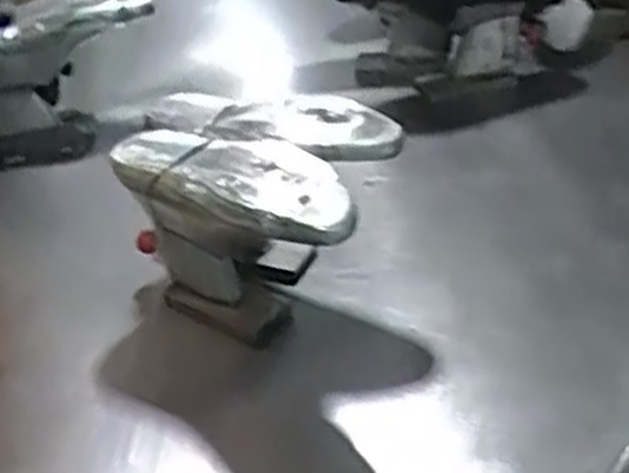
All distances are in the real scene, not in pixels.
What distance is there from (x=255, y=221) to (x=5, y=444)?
12.05 inches

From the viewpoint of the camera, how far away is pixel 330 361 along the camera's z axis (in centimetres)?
84.8

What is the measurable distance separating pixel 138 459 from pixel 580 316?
42.7cm

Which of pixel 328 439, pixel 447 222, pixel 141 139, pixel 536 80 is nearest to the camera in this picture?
pixel 328 439

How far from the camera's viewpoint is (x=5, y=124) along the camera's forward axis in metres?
1.17

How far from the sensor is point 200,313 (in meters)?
0.91

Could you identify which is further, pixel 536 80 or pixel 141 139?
pixel 536 80

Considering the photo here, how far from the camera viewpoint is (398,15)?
126.5cm

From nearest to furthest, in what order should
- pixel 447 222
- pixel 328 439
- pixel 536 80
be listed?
pixel 328 439 < pixel 447 222 < pixel 536 80

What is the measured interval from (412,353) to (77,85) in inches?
24.49

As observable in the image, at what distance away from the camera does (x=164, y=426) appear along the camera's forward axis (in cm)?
81.6

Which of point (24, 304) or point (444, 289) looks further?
point (24, 304)

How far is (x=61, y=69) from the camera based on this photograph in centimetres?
121.1

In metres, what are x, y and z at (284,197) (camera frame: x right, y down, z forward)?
(-0.024, -0.031, 0.756)

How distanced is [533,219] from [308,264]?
27.1 centimetres

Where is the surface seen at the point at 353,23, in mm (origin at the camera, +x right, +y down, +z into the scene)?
(61, -329, 1449)

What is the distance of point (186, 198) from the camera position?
80.5 cm

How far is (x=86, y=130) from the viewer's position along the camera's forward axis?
122.9cm

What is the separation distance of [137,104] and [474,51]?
0.46 meters

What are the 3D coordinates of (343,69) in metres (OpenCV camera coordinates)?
(0.041, -0.237, 1.326)

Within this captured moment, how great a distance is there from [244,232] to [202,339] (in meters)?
0.17

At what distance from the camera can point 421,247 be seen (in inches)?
39.13

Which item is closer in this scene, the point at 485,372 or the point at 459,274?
the point at 485,372
